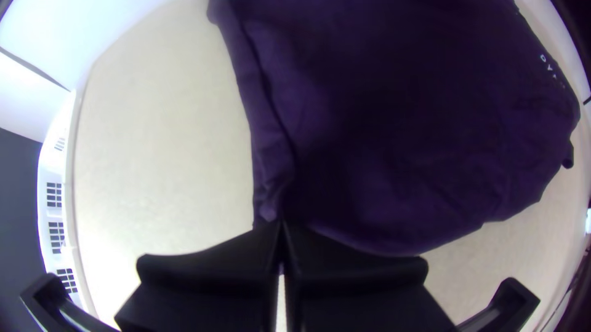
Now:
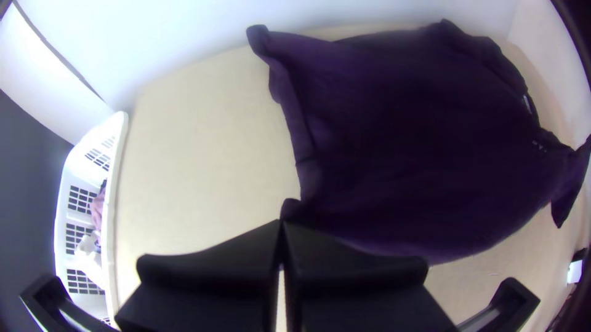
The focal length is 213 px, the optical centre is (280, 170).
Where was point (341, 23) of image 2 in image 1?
out of view
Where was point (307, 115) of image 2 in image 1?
[246, 24]
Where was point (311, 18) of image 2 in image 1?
out of view
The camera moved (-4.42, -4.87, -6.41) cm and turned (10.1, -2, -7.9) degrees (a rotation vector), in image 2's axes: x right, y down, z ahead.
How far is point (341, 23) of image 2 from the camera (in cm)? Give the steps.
Match in image 1: out of view, so can't triangulate
Depth by eye ≈ 49.5 cm
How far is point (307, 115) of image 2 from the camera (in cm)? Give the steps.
Match in image 1: (246, 24)
Lens distortion: too large to triangulate
Depth by eye ≈ 26.7 cm
